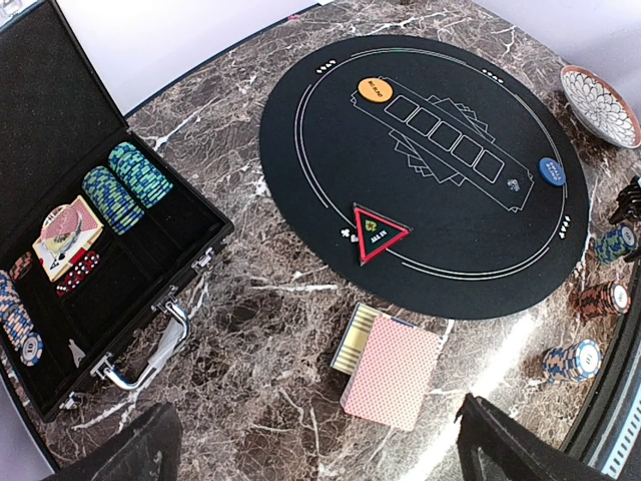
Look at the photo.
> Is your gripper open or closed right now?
Open
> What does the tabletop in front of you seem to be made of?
Polished marble or similar stone
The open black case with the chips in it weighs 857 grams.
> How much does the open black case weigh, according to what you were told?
The open black case weighs 857 grams.
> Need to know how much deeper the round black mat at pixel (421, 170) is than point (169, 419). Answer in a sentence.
The round black mat at pixel (421, 170) is 310mm farther back.
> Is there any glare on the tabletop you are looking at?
Yes, bright light reflects off the glossy surface near the lower right.
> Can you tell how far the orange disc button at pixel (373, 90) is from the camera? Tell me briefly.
447mm or so.
